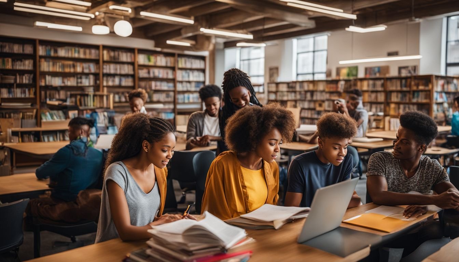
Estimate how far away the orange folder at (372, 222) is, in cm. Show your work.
Edge pixels: (342, 221), (411, 221)
Physical size ~ 29.8 cm
Size in the image = 411 - 342 = 69 px
Focal length ~ 390 px
Depth = focal length * physical size / size in the image = 390 * 29.8 / 69 = 168.4 cm
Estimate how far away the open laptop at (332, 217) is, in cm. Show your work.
Edge pixels: (355, 178), (298, 242)
Physical size ~ 31.9 cm
Size in the image = sqrt((355 - 298)**2 + (242 - 178)**2) = 86 px
Depth = focal length * physical size / size in the image = 390 * 31.9 / 86 = 144.7 cm
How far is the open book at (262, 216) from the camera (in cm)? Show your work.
Edge pixels: (225, 221), (310, 208)
Physical size ~ 35.9 cm
Size in the image = sqrt((310 - 225)**2 + (221 - 208)**2) = 86 px
Depth = focal length * physical size / size in the image = 390 * 35.9 / 86 = 162.8 cm
